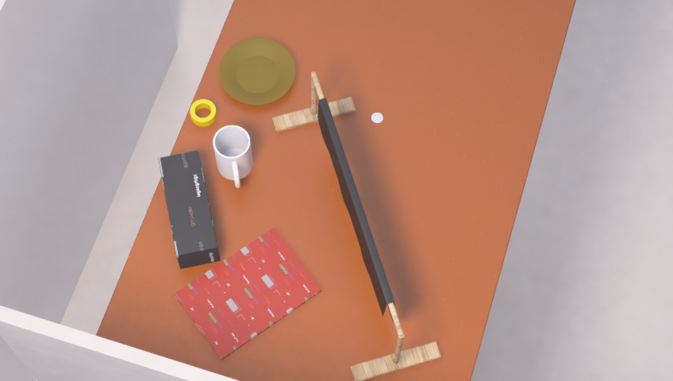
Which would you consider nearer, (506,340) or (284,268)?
(284,268)

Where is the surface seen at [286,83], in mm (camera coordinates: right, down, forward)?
(-98, -209, 2358)

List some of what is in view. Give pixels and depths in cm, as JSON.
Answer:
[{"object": "box", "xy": [189, 209], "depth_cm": 218.6}, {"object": "plate", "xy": [257, 71], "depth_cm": 238.0}]

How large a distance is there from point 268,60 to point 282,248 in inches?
15.81

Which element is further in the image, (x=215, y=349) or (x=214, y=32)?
(x=214, y=32)

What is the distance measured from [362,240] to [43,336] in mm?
640

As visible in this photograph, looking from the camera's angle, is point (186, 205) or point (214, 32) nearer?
point (186, 205)

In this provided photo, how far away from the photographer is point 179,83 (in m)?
3.225

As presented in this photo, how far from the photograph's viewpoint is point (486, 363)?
292.5cm

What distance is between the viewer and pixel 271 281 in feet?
7.212

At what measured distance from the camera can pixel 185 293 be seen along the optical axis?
218.7 centimetres

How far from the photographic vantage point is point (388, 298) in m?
2.015

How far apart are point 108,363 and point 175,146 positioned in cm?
72.8

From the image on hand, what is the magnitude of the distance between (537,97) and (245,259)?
65.9 centimetres

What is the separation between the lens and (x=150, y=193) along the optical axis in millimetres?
3096

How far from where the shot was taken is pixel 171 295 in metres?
2.195

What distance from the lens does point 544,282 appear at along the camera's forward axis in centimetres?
301.1

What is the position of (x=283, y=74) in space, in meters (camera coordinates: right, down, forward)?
(-0.104, -0.228, 2.372)
